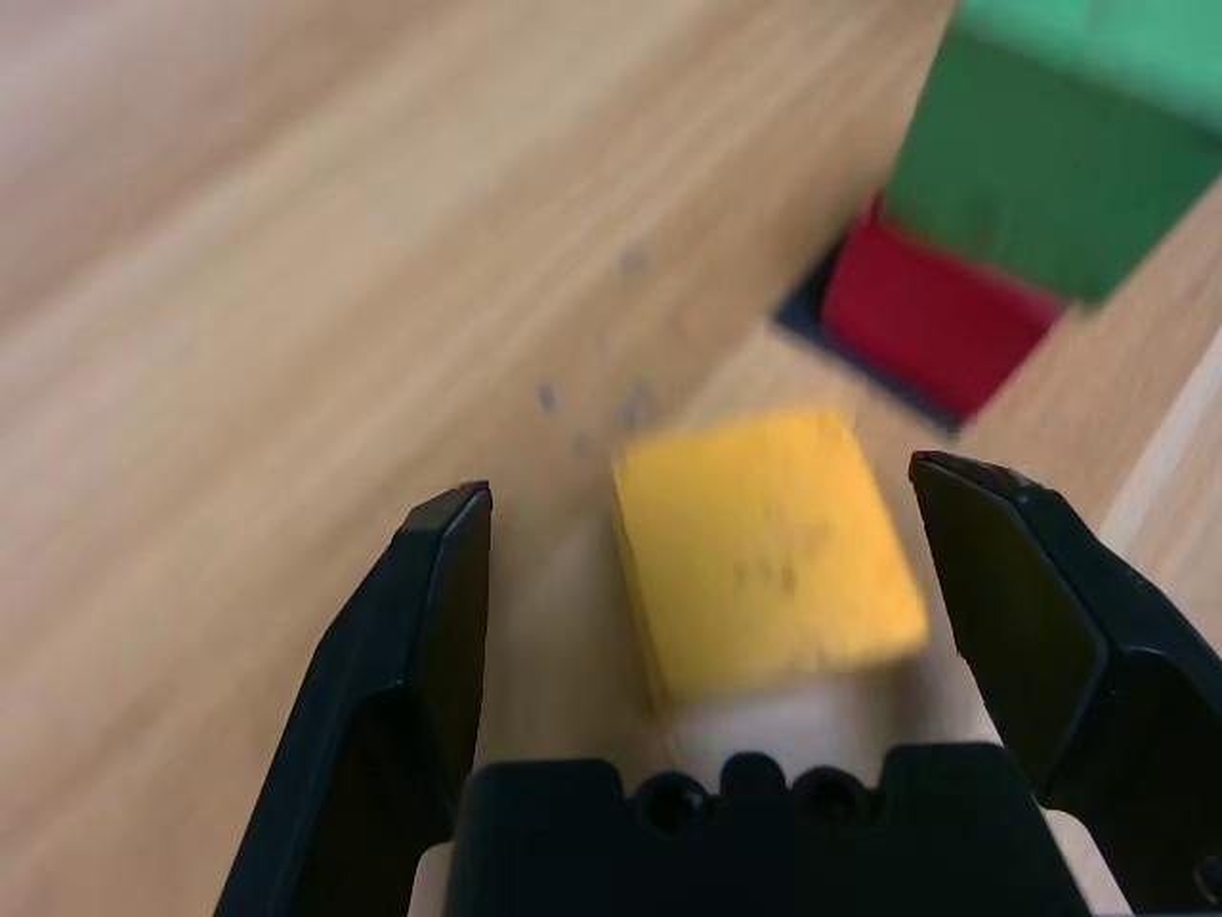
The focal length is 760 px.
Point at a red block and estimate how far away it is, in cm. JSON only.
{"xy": [948, 325], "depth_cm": 14.6}
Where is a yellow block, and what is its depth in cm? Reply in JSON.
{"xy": [766, 564], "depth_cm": 11.0}
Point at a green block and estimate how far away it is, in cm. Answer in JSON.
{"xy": [1062, 142], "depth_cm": 10.7}
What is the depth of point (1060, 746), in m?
0.084
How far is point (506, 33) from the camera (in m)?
0.222
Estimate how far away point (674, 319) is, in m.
0.177
